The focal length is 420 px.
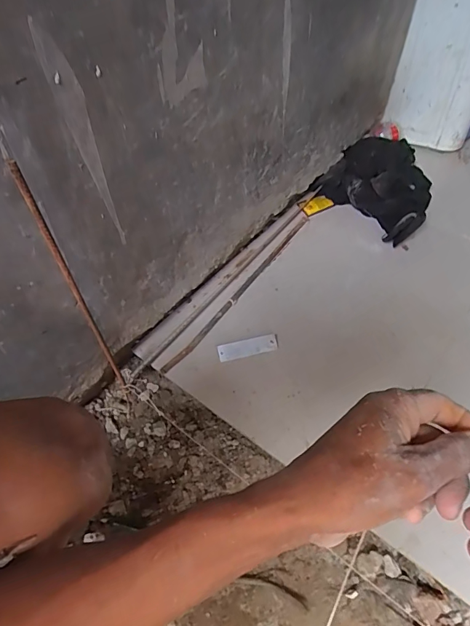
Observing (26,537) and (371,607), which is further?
(371,607)

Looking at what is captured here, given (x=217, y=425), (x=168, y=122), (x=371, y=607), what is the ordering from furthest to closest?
(x=217, y=425) → (x=371, y=607) → (x=168, y=122)

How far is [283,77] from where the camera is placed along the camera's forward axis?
2.022 ft

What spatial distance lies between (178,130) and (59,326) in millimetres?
278

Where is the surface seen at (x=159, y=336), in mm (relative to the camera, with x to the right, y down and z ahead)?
(-129, 41, 726)

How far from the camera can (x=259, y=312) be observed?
2.465ft

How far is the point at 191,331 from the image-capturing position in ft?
2.387

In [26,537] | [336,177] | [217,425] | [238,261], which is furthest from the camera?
[336,177]

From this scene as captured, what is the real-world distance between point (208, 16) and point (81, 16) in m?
0.163

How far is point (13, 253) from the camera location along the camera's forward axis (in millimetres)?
415

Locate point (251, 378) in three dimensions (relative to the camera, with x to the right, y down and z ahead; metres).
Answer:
(0.027, 0.107, 0.691)

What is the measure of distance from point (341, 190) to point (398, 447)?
0.770 meters

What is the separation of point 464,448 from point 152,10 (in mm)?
442

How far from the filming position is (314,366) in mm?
688

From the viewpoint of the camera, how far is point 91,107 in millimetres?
391

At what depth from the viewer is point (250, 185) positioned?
27.64 inches

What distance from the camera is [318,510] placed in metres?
0.223

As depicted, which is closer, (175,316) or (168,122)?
(168,122)

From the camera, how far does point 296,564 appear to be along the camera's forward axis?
1.892 feet

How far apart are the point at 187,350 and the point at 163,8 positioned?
1.521ft

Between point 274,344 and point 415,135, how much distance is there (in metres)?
0.688

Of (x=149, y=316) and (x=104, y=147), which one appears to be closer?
(x=104, y=147)

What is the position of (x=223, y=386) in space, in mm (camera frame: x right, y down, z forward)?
(-19, 119, 688)
